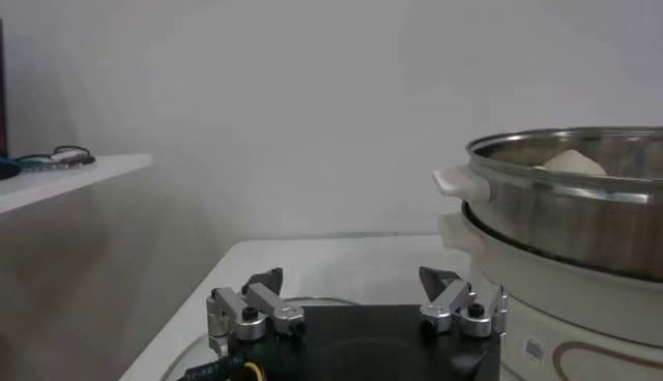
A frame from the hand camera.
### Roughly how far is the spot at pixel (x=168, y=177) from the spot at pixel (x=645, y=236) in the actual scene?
Around 29.2 inches.

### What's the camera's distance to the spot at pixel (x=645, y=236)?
That's 9.0 inches.

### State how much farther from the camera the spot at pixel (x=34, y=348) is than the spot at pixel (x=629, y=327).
The spot at pixel (x=34, y=348) sits 24.3 inches further back.

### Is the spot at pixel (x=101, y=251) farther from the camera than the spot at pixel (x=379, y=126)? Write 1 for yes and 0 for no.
1

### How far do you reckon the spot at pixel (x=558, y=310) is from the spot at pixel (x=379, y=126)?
That's roughly 17.4 inches.

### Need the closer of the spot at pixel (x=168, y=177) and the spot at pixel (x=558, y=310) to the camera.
The spot at pixel (x=558, y=310), by the look of it.

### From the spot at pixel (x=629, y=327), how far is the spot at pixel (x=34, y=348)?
47.6 inches or so.

